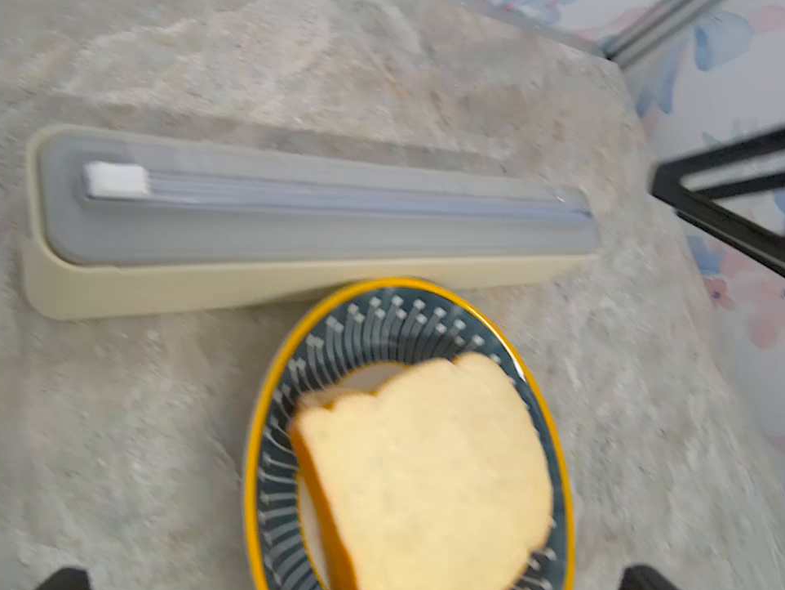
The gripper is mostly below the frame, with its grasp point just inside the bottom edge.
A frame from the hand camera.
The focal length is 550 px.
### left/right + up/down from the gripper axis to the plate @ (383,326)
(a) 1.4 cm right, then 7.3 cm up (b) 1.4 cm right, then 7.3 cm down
(b) 1.4 cm right, then 7.3 cm down

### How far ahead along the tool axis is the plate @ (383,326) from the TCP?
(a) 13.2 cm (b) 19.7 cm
(b) 19.7 cm

